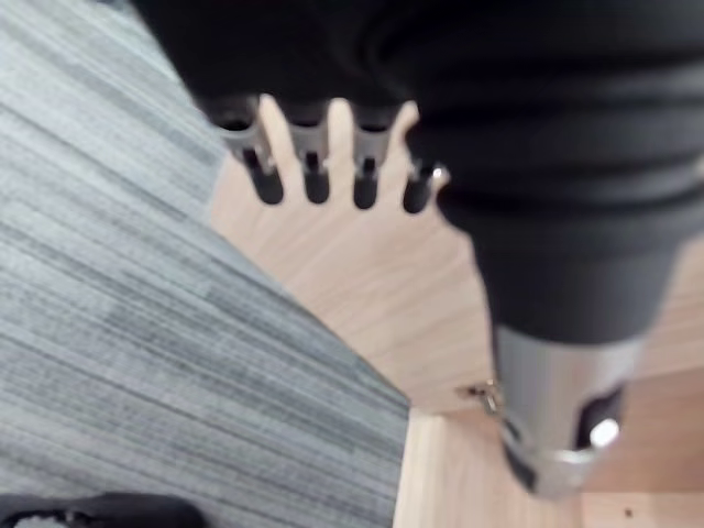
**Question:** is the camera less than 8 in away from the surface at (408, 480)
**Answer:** no

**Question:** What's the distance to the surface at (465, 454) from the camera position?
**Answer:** About 19 in from the camera.

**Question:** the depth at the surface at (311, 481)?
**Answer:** Maybe 16 in.

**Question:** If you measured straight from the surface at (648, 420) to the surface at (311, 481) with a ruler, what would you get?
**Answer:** Around 15 in, point to point.

